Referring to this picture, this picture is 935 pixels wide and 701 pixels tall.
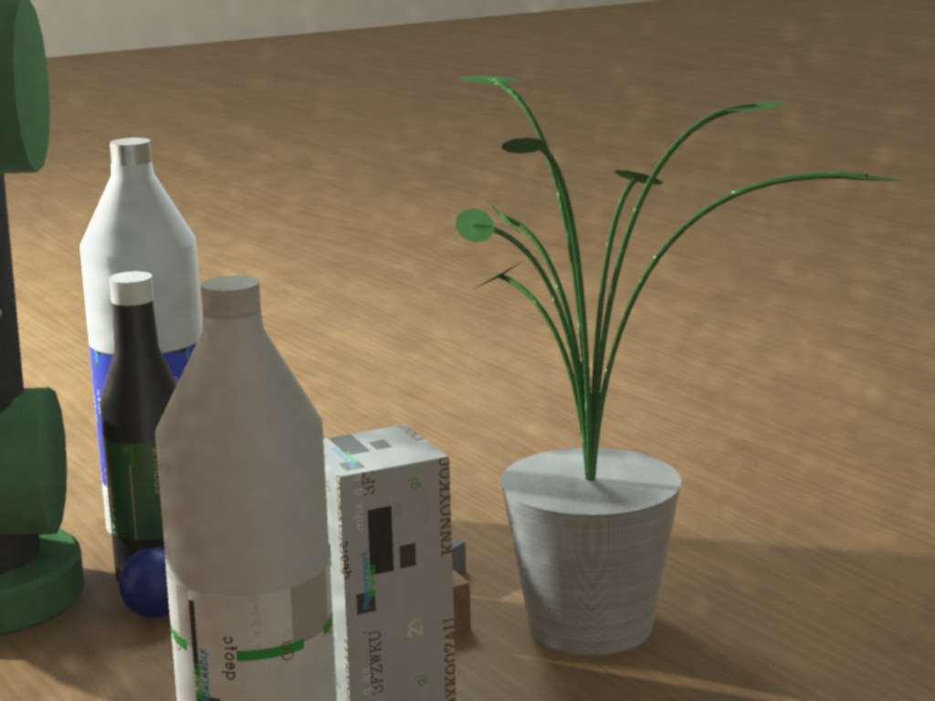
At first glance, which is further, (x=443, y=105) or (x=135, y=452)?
(x=443, y=105)

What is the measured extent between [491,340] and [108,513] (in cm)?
59.3

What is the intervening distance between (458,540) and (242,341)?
0.436 m

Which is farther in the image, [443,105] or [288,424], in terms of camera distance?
[443,105]

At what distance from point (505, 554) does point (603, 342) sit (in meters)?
0.250

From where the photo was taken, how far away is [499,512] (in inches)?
53.62

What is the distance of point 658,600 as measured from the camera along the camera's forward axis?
120.2 cm

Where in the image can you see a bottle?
(133,418)

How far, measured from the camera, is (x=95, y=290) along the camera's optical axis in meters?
1.269

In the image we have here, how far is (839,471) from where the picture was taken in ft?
4.695

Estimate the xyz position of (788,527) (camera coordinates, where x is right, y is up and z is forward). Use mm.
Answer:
(253, -139, 1321)

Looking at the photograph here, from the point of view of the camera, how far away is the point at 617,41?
4.303m

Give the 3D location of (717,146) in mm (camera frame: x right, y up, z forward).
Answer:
(429, 351, 2879)

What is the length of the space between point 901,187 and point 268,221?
37.37 inches

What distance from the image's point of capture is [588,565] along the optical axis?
1.092 meters

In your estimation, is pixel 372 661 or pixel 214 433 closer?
pixel 214 433

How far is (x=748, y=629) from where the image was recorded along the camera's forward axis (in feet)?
3.790

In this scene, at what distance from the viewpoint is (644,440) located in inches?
59.60
